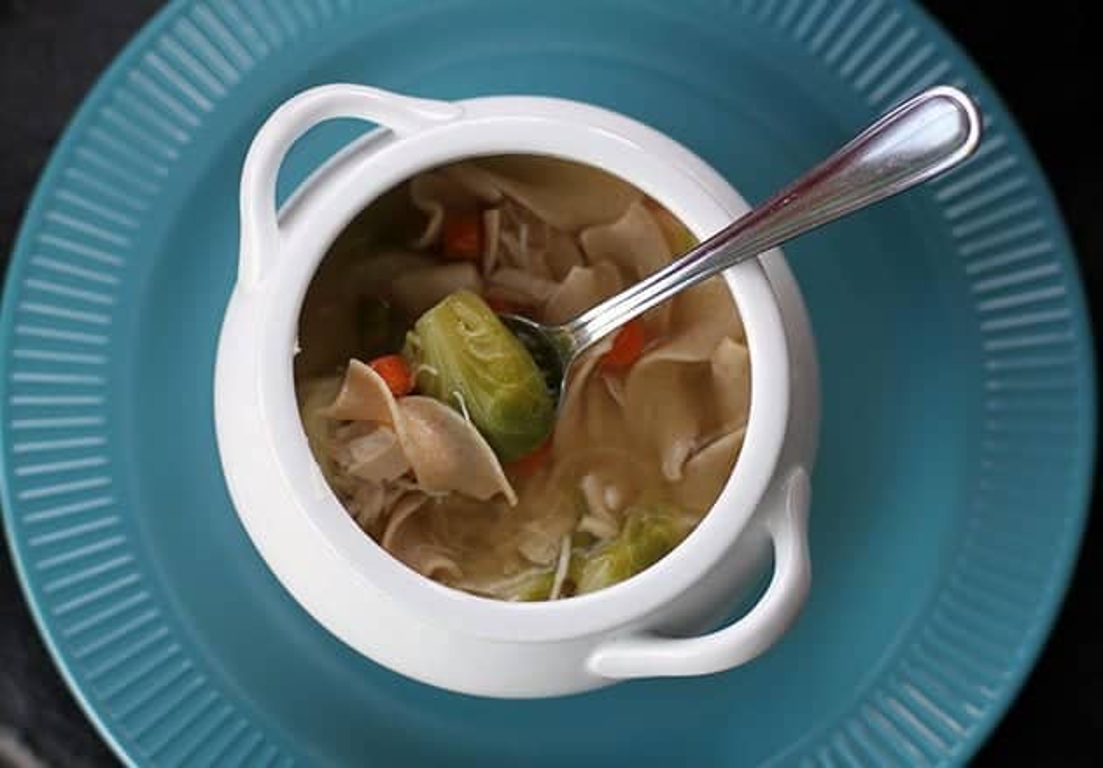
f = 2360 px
- lens-to-white ceramic bowl at (436, 609) distance (inches): 19.9
- the green vegetable chunk at (482, 373)–the metal spoon at (783, 216) distance (inches): 3.1
- distance from camera to the green vegetable chunk at (482, 373) (inches): 21.3
